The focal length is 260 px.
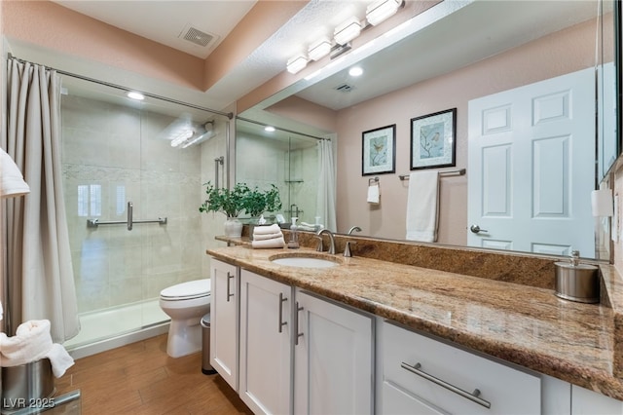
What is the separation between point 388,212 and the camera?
58.0 inches

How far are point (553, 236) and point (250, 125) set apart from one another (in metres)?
2.29

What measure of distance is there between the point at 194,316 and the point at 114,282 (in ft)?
4.46

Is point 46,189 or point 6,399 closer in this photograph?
point 6,399

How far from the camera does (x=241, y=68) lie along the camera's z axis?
6.44ft

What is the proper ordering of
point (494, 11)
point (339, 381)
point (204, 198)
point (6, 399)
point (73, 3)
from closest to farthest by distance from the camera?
point (339, 381), point (494, 11), point (6, 399), point (73, 3), point (204, 198)

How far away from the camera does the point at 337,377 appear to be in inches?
35.8

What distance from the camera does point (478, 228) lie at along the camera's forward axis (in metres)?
1.14

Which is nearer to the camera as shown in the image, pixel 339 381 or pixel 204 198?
pixel 339 381

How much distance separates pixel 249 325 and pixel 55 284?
1.45 meters

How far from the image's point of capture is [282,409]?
43.9 inches

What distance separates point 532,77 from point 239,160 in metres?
2.17

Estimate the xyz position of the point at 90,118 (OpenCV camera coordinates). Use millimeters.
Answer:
(-2173, -874, 2578)

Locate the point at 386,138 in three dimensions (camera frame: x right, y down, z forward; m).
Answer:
(0.43, -0.39, 1.48)

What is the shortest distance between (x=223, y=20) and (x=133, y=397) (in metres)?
2.52

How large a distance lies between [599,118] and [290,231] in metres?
1.62

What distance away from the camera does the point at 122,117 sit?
2730 mm

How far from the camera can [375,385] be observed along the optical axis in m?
0.80

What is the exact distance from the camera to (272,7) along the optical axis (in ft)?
5.19

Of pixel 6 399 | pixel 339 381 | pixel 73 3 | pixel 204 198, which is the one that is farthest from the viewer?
pixel 204 198

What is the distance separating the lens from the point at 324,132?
1835 mm

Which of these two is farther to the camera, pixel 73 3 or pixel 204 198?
pixel 204 198

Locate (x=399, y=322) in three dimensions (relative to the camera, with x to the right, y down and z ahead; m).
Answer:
(0.25, 0.32, 0.74)
